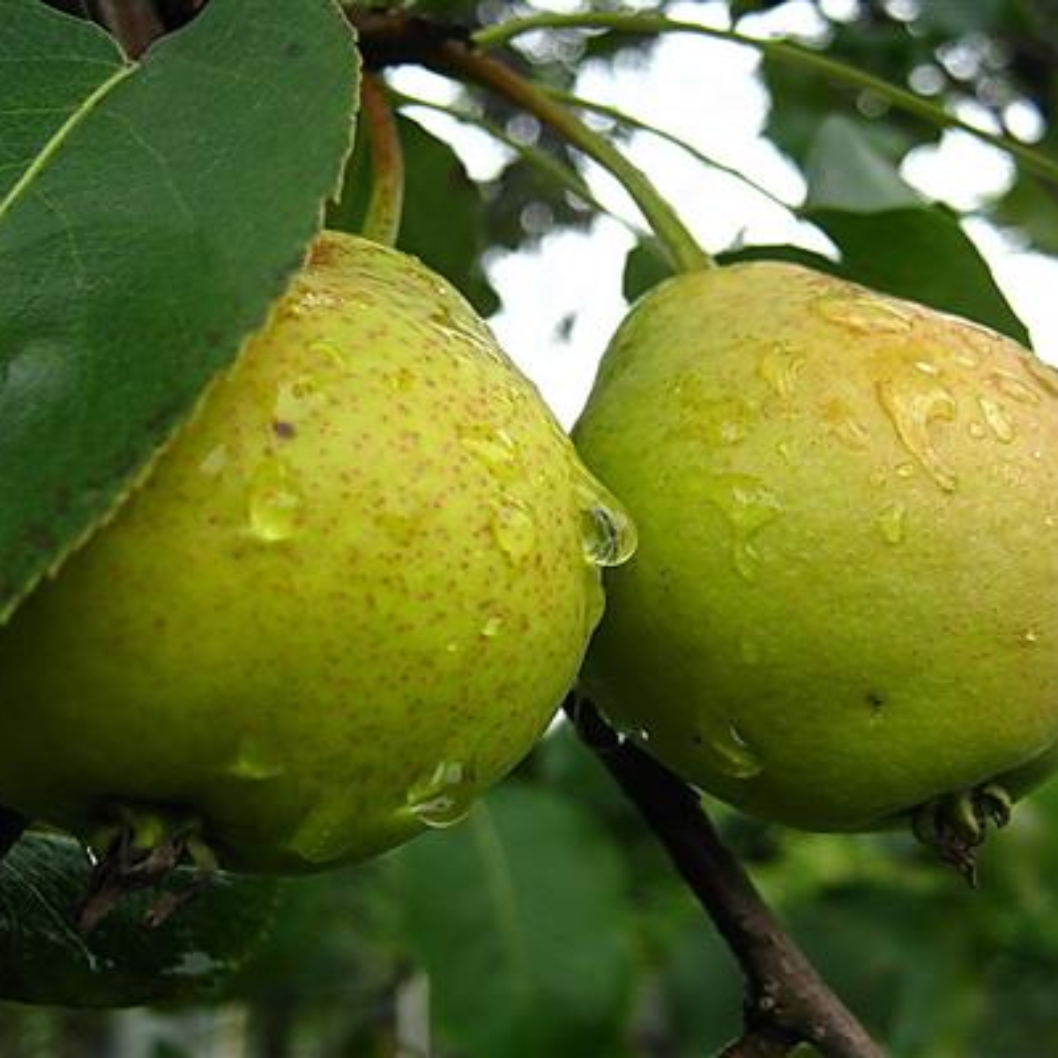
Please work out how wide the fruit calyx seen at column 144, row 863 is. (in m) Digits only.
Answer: 0.015
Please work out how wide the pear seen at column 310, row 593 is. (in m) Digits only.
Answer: 0.065
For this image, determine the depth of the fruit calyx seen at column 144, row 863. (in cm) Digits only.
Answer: 31.3
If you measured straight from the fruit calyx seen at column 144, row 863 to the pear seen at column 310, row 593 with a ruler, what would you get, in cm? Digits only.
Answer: 3.4
